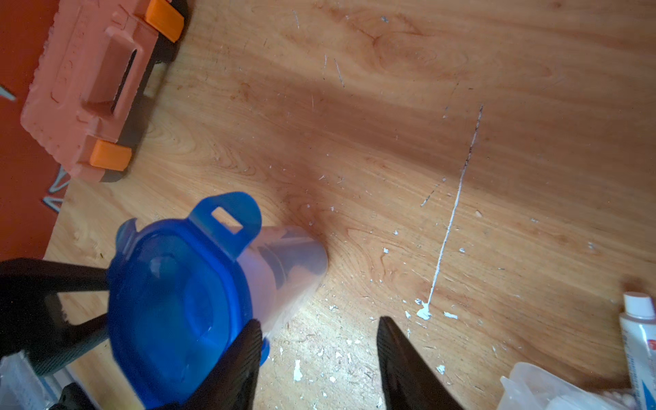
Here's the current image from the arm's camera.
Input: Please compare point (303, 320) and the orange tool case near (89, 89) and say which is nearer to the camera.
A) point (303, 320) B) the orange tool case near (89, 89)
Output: A
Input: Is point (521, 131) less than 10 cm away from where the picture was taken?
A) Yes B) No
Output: B
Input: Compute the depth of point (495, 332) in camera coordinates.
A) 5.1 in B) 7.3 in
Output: B
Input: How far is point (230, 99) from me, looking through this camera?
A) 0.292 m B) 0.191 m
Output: A
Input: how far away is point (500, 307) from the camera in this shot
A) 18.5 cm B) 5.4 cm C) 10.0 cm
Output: A
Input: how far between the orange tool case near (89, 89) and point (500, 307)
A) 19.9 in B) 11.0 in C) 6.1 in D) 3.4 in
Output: A
